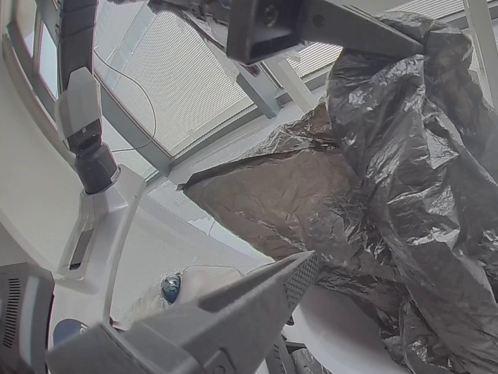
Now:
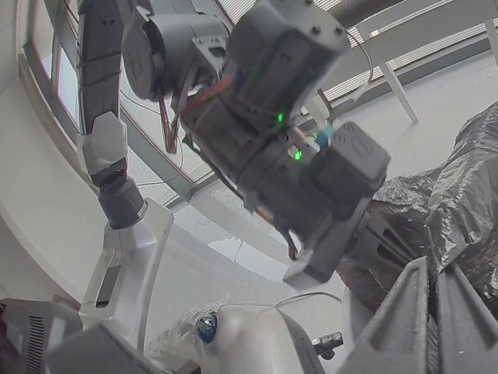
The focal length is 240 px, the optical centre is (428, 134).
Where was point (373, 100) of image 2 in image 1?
hidden
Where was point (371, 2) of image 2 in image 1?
out of view
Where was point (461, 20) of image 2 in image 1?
out of view
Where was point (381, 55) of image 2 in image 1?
hidden
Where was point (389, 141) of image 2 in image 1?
hidden
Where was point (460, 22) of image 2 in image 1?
out of view
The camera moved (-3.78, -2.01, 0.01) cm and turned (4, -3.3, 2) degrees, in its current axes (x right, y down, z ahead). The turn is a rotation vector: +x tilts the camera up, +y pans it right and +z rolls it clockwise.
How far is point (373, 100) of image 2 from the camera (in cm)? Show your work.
In image 1: hidden, so can't triangulate
Depth by eye: about 113.8 cm
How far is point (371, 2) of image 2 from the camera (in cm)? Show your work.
In image 1: out of view, so can't triangulate
Depth by eye: about 25.5 cm
